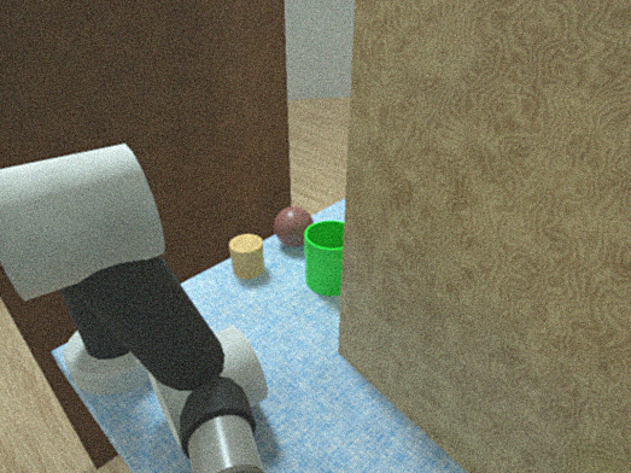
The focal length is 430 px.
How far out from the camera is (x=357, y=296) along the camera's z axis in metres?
0.446

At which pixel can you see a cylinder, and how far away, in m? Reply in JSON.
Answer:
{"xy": [246, 256], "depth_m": 0.621}

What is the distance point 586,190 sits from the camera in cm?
23.2

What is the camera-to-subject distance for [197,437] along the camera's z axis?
0.347 m

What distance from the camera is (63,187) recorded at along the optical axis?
264mm

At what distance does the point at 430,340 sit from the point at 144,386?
12.78 inches

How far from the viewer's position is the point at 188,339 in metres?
0.359

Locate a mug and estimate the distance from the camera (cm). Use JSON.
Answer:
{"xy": [322, 258], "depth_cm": 57.8}

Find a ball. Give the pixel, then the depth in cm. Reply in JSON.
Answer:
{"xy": [292, 226], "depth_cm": 67.3}

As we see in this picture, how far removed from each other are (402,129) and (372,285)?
161 mm

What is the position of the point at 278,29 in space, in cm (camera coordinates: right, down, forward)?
(-7.7, -42.8, 89.8)

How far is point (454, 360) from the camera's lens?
362mm

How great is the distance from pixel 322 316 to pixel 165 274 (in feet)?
0.928

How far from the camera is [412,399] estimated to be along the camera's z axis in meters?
0.432

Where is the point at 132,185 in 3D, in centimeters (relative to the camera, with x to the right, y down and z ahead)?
(-12.0, -3.4, 28.2)

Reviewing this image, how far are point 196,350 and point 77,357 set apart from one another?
196 millimetres

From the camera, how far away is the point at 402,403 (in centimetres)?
44.8
